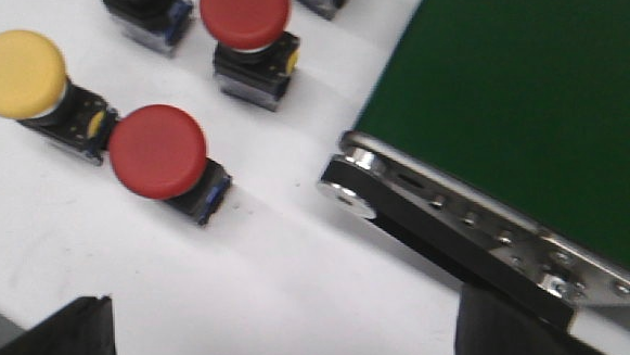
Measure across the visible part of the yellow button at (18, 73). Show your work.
Physical span ≈ 3.7 cm
Edge pixels: (18, 30), (18, 118)
Span in the image = 118 − 30 = 88 px
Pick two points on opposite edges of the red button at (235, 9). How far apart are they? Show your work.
Physical span ≈ 3.6 cm
Edge pixels: (201, 9), (288, 9)
Span in the image = 288 − 201 = 87 px
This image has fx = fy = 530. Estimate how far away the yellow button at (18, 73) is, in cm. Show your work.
Distance from the camera = focal length × physical span ÷ span in the image = 530 × 3.7 ÷ 88 = 22.3 cm
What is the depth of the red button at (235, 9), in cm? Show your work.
Distance from the camera = focal length × physical span ÷ span in the image = 530 × 3.6 ÷ 87 = 21.9 cm
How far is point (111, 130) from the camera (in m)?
0.272
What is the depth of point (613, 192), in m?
0.206
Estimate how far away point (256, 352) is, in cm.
26.4
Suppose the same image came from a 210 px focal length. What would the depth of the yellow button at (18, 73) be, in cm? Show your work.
Distance from the camera = focal length × physical span ÷ span in the image = 210 × 3.7 ÷ 88 = 8.8 cm
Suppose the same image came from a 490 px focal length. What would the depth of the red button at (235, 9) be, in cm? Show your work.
Distance from the camera = focal length × physical span ÷ span in the image = 490 × 3.6 ÷ 87 = 20.3 cm
